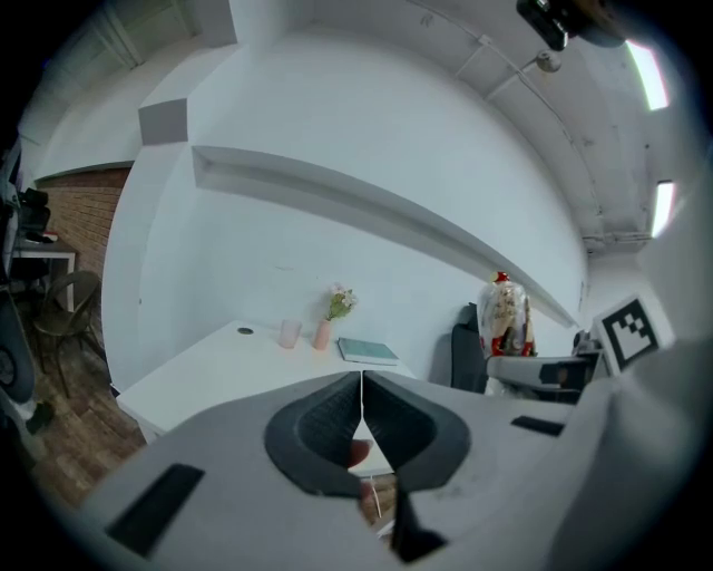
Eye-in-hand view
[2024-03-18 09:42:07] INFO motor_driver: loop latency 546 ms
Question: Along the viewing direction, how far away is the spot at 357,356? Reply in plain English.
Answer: 647 millimetres or so.

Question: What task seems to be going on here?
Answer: Possibly handling items on a white table

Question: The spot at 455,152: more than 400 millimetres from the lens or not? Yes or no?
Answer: Yes

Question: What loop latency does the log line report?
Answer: The log line reports a loop latency of 546 ms.

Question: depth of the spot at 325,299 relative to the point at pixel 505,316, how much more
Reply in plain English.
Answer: Close to 623 millimetres.

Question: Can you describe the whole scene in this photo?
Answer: A fisheye view from a gripper shows a white table against a white wall, with a small pink vase of flowers, a pinkish cup and a teal-covered book or box on it. On the right are a plastic-wrapped item with red and gold colours and a black-and-white square marker, with bright ceiling lights above. On the left, a chair stands on a wooden floor near a brick wall.

